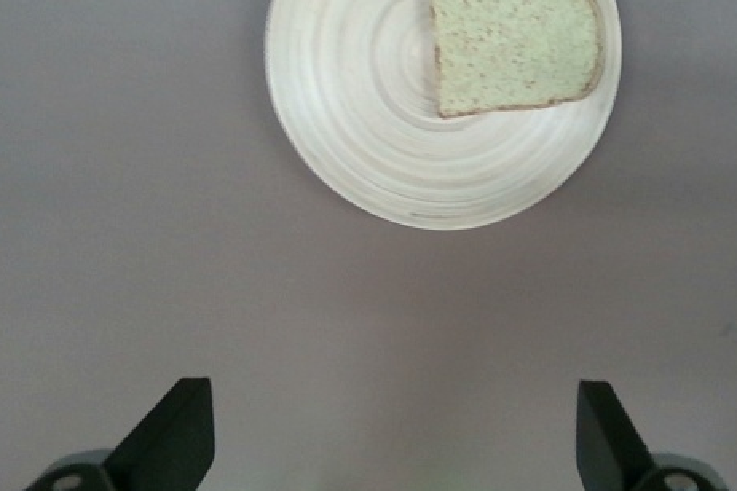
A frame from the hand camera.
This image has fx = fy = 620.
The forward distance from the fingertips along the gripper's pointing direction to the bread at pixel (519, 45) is 376 millimetres.
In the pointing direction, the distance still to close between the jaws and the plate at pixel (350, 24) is 388 millimetres.
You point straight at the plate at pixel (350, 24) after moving 63 millimetres to the left and 167 millimetres up.
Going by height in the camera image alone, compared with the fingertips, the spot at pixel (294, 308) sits higher.
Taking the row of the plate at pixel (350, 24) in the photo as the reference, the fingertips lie below it.
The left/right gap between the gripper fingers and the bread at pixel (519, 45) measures 82 millimetres to the right.
